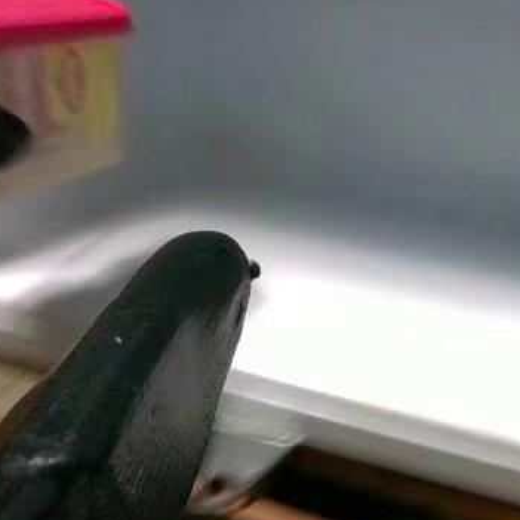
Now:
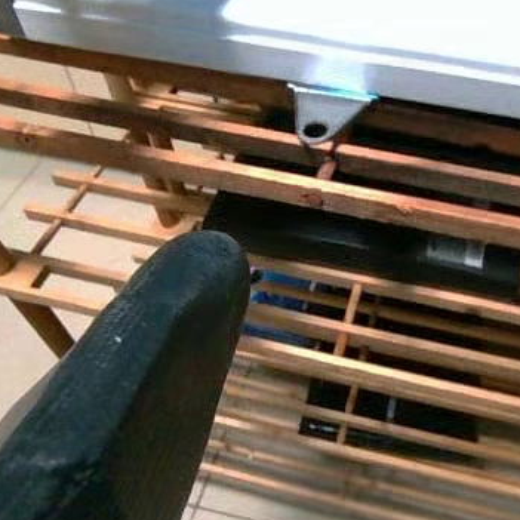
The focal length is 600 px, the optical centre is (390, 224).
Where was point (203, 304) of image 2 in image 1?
on the gripper
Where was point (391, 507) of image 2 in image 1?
out of view
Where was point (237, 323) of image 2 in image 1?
on the gripper
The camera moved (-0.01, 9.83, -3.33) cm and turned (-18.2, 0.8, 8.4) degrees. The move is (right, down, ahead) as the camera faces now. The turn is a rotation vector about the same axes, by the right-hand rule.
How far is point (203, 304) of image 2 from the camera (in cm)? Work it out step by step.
In image 1: it moves with the camera, so can't triangulate
Estimated depth ≈ 7.8 cm
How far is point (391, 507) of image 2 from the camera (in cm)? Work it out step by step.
In image 1: out of view, so can't triangulate
Estimated depth ≈ 77.2 cm
